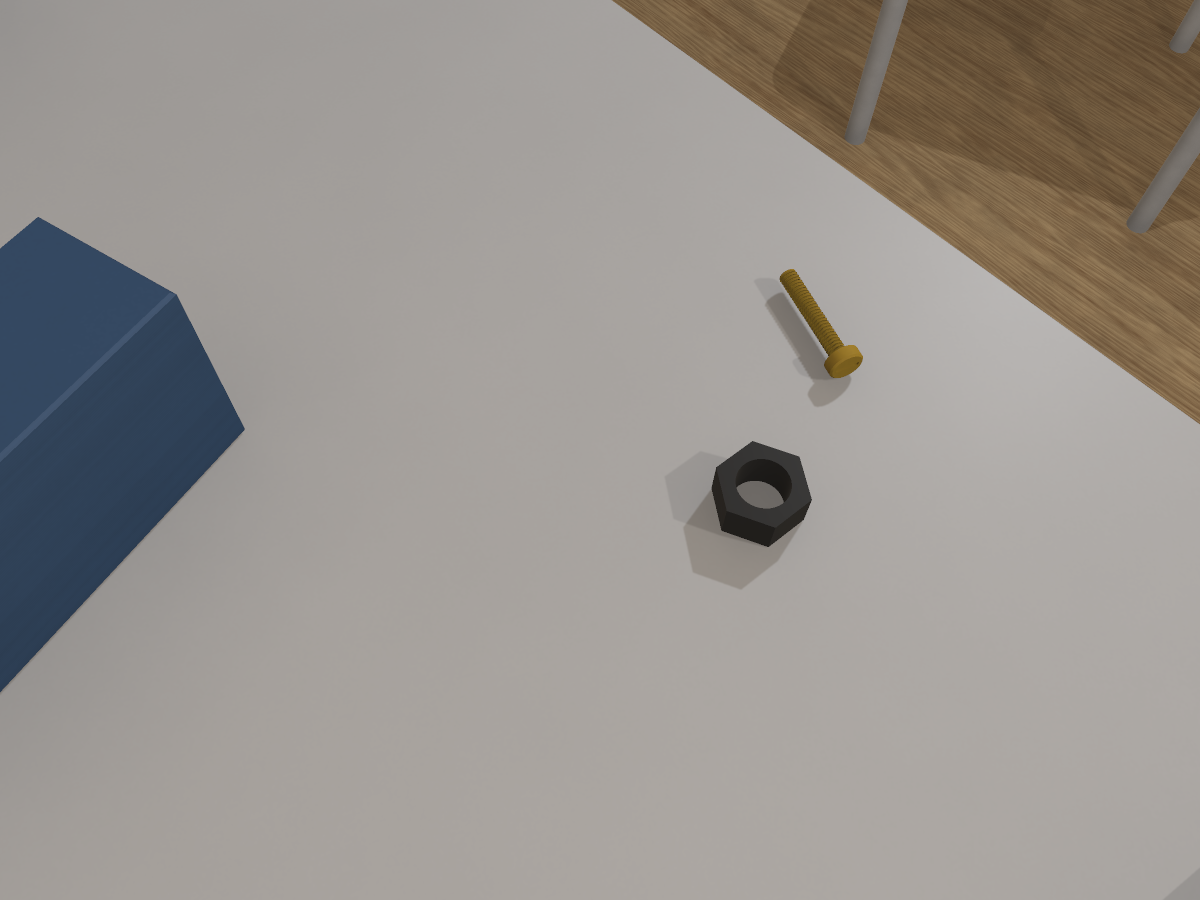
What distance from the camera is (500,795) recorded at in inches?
6.92

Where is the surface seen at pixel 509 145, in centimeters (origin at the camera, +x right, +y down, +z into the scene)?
(-2.1, -7.2, 25.2)

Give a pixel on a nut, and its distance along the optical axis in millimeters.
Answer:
(770, 473), 203 millimeters

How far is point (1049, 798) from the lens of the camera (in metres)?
0.18

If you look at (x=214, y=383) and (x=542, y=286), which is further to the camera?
(x=542, y=286)

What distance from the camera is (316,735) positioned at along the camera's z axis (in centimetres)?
18.0

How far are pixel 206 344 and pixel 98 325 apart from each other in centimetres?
5.2

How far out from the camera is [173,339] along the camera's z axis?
17.8 centimetres

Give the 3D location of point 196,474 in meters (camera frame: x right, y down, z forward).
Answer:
(-0.077, 0.005, 0.203)

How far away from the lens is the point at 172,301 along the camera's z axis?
0.17 m

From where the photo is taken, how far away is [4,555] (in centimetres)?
16.7

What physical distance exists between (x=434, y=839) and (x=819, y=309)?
0.418 feet

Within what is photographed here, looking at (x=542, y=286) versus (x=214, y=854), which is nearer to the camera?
(x=214, y=854)

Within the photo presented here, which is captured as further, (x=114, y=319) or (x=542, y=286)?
(x=542, y=286)

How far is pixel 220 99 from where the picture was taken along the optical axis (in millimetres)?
258

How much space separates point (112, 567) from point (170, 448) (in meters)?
0.02

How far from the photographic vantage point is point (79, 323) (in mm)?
170

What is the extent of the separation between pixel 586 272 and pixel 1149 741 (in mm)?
141
